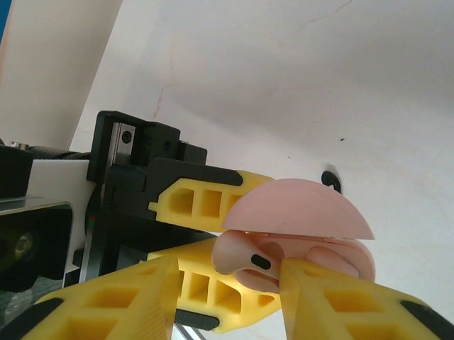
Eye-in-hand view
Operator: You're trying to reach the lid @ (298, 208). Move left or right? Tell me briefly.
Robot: The answer is right.
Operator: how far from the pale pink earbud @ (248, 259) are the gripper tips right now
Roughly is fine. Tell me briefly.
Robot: My estimate: 0.01 metres.
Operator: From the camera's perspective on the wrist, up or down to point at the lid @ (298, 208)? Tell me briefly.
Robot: It has to go up to point at the lid @ (298, 208).
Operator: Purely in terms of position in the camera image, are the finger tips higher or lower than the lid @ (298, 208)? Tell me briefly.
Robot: The finger tips are lower in the camera image.
